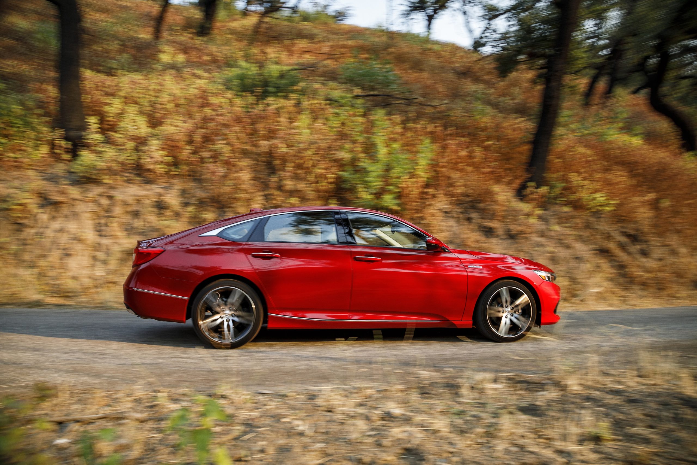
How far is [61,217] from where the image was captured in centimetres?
969

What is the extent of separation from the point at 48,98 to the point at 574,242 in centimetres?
1266

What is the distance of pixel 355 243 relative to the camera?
6.04m

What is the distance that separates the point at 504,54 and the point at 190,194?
11.1m

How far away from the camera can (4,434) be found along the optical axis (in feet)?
9.68

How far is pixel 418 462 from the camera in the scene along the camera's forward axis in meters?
3.14

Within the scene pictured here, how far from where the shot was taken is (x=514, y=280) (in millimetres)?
6316

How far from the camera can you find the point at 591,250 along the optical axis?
1060 centimetres

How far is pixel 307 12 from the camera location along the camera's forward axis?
21.8 metres

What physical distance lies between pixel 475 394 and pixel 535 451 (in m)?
1.01

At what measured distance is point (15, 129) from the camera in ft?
37.4

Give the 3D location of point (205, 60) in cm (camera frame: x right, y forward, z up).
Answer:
(-482, 1819, 581)

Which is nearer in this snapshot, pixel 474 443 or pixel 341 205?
pixel 474 443

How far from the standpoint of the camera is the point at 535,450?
3.26m

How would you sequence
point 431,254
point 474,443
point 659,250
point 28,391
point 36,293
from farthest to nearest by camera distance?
point 659,250, point 36,293, point 431,254, point 28,391, point 474,443

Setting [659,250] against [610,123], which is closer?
[659,250]

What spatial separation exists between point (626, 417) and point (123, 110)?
39.4 feet

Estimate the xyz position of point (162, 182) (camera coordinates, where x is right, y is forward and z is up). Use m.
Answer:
(-3.84, 11.08, 1.03)

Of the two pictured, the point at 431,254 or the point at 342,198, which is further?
the point at 342,198

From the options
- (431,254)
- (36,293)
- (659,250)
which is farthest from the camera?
(659,250)

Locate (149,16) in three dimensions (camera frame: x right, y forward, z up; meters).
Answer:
(-9.23, 24.86, 9.99)

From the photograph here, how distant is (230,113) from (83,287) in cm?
581

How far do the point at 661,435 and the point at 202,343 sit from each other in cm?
456
